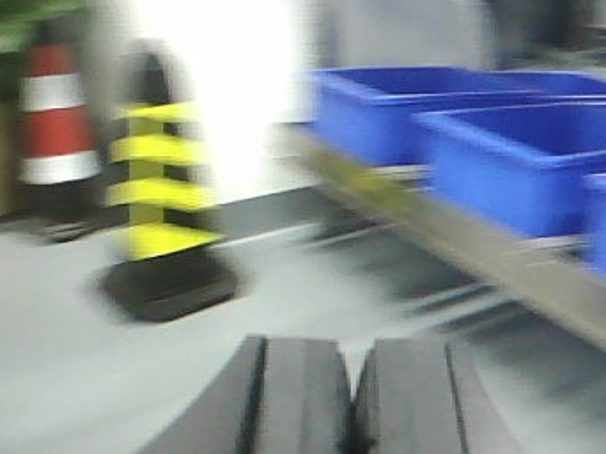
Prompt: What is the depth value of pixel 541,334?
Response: 1.95 m

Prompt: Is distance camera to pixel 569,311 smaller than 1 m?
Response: No

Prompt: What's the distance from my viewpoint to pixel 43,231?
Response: 2.48 m

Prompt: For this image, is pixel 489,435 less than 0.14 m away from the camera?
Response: Yes

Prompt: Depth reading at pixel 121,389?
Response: 1.71 m

